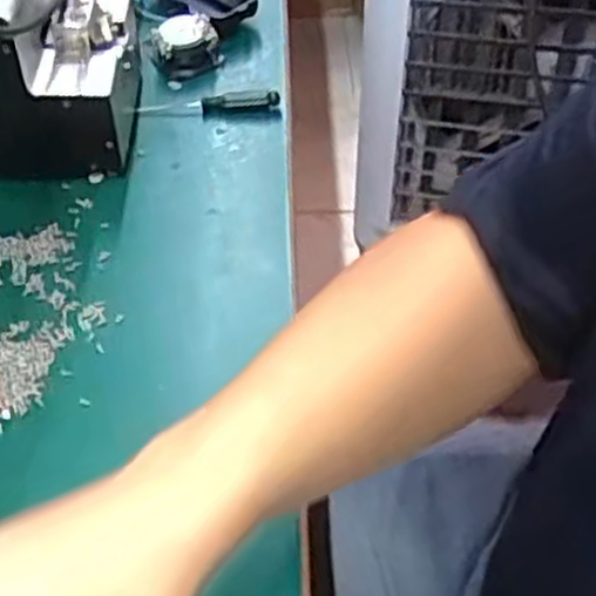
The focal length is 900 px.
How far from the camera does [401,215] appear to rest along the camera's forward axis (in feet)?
3.30

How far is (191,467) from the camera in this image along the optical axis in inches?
14.52

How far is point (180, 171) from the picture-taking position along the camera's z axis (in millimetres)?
648

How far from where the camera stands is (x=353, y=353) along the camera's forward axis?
406mm

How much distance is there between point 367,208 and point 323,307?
1.937 ft

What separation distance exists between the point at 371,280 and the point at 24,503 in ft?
0.78

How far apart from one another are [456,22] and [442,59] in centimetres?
4.7

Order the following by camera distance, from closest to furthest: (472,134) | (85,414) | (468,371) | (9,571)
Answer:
(9,571)
(468,371)
(85,414)
(472,134)

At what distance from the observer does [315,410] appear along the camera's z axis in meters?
0.39

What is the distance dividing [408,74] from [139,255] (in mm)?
377

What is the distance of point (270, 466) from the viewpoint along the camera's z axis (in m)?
0.38

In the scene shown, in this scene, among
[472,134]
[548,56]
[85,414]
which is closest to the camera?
[85,414]

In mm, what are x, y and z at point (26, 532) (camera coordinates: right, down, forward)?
(-105, 89, 348)

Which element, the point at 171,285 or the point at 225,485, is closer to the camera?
the point at 225,485

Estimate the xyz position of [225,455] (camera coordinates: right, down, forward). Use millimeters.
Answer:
(-30, 63, 372)

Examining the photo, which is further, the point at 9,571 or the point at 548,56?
the point at 548,56

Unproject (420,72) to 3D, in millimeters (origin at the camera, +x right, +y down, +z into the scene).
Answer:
(114, -214, 849)

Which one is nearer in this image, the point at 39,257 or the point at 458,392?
the point at 458,392

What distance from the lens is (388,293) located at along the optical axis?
16.96 inches

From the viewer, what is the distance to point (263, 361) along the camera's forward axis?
420 mm

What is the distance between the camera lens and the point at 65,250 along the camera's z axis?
1.974ft

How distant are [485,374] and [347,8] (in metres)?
1.61

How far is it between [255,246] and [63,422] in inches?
6.64
